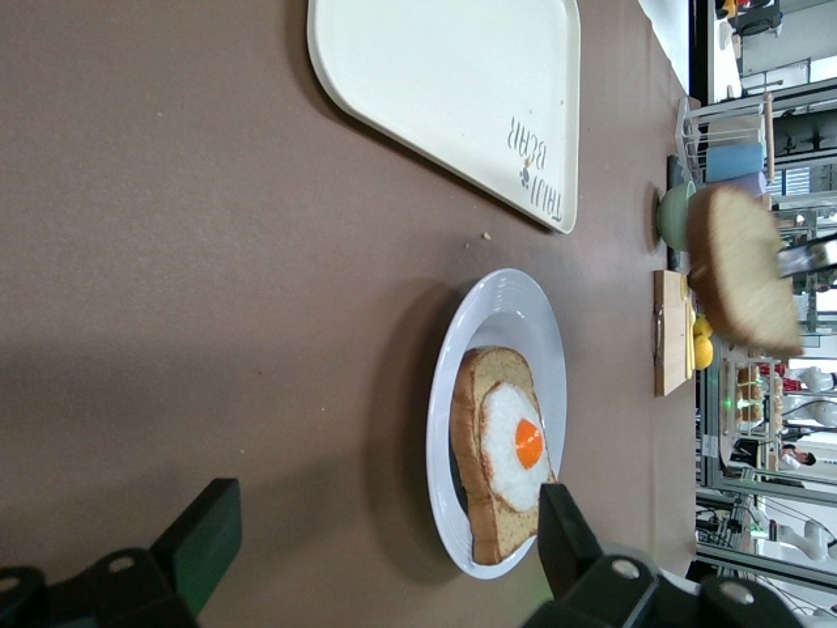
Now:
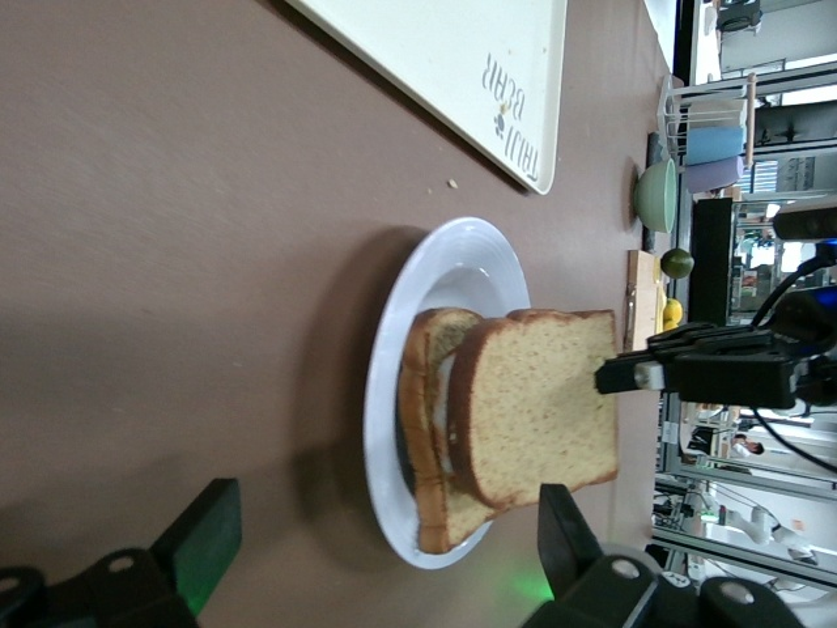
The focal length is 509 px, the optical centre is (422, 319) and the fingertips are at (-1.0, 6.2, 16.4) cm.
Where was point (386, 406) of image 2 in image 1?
[443, 435]
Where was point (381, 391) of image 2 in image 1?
[438, 423]
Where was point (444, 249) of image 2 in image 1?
[483, 299]
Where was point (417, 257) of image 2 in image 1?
[462, 311]
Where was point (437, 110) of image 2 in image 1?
[468, 176]
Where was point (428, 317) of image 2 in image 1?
[472, 356]
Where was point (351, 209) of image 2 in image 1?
[404, 271]
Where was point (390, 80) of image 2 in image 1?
[430, 159]
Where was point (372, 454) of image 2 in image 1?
[432, 477]
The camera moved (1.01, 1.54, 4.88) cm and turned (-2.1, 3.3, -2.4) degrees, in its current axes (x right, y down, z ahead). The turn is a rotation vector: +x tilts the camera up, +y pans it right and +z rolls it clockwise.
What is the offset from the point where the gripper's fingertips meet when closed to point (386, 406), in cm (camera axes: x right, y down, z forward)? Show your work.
In image 1: (443, 435)
Lens distortion: small
With the camera's turn undone = (443, 435) rotated by (2.1, -3.3, 2.4) degrees = (409, 416)
Shift in x = 409 − 386 = 23 px
Pixels from centre = 409 − 422 = -13 px
Depth = (focal length × move right − pixels from centre × move ahead) ÷ shift = (509 × 1.01 − (-13) × 4.88) ÷ 23 = (514.09 − (-63.44)) ÷ 23 = 577.53 ÷ 23 = 25.1 cm
Right of the camera = (x − centre x) × depth ÷ focal length = (386 − 422) × 25.1 ÷ 509 = -1.8 cm
Down from the camera = (y − centre y) × depth ÷ focal length = (406 − 319) × 25.1 ÷ 509 = 4.3 cm
From the fingertips = (right, down, depth) − fingertips = (-1.8, 4.3, 25.1) − (-1.0, 6.2, 16.4) = (-0.8, -1.9, 8.7) cm
Is that point where the fingertips would close? no
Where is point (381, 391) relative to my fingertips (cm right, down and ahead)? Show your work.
In image 1: (438, 423)
Lens distortion: small
With the camera's turn undone = (438, 423) rotated by (2.1, -3.3, 2.4) degrees = (405, 404)
Shift in x = 405 − 381 = 24 px
Pixels from centre = 405 − 422 = -17 px
Depth = (focal length × move right − pixels from centre × move ahead) ÷ shift = (509 × 1.01 − (-17) × 4.88) ÷ 24 = (514.09 − (-82.96)) ÷ 24 = 597.05 ÷ 24 = 24.9 cm
Right of the camera = (x − centre x) × depth ÷ focal length = (381 − 422) × 24.9 ÷ 509 = -2.0 cm
Down from the camera = (y − centre y) × depth ÷ focal length = (391 − 319) × 24.9 ÷ 509 = 3.5 cm
From the fingertips = (right, down, depth) − fingertips = (-2.0, 3.5, 24.9) − (-1.0, 6.2, 16.4) = (-1.0, -2.7, 8.5) cm
Is that point where the fingertips would close? no
